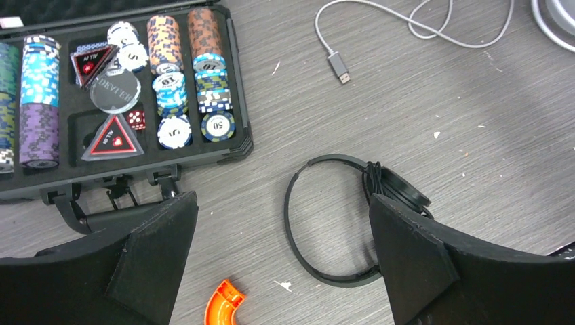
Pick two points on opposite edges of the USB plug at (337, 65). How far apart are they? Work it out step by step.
Actual size: about 4.6 cm
Endpoints: (332, 54), (346, 82)
Size in pixels = sqrt((346 - 332)^2 + (82 - 54)^2) = 31 px
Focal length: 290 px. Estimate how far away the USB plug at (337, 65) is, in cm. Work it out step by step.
Distance from the camera = focal length * actual size / size in pixels = 290 * 4.6 / 31 = 43.0 cm
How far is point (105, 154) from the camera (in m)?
0.340
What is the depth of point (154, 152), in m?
0.338
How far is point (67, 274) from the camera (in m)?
0.061
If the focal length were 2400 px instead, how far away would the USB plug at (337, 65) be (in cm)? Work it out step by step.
Distance from the camera = focal length * actual size / size in pixels = 2400 * 4.6 / 31 = 356.1 cm
